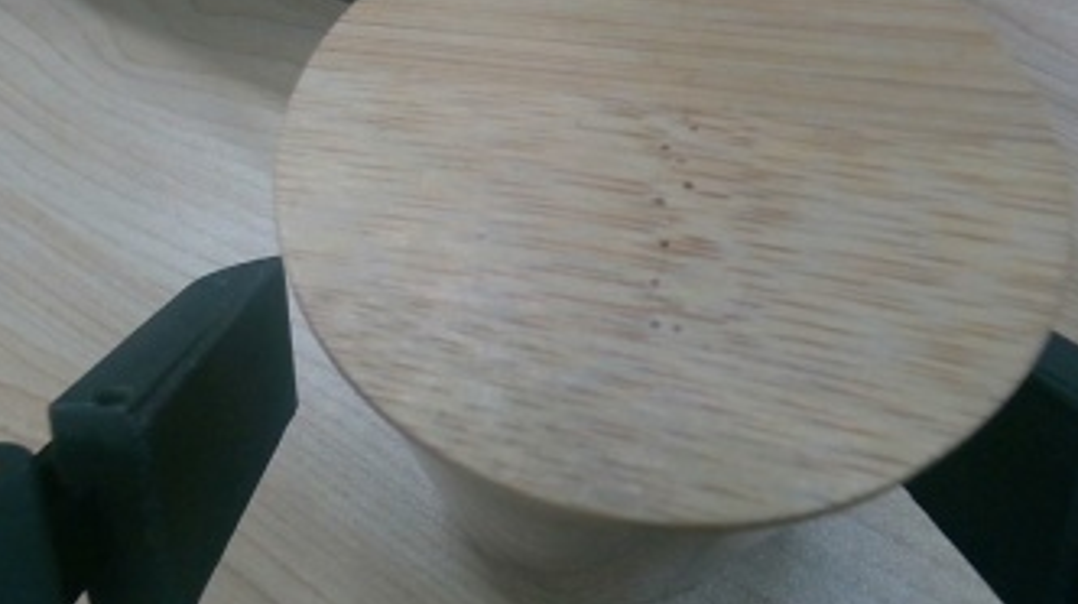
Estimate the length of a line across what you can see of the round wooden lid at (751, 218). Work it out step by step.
Real span ≈ 5.9 cm
Opposite edges: (276, 171), (1067, 250)
Span in the image = √((1067 − 276)² + (250 − 171)²) = 795 px
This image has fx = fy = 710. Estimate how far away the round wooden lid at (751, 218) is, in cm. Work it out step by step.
Depth = focal length × real span ÷ span in the image = 710 × 5.9 ÷ 795 = 5.3 cm
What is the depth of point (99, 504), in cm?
6.0
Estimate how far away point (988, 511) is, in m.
0.072
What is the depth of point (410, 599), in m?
0.113
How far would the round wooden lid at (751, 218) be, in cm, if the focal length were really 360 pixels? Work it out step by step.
Depth = focal length × real span ÷ span in the image = 360 × 5.9 ÷ 795 = 2.7 cm
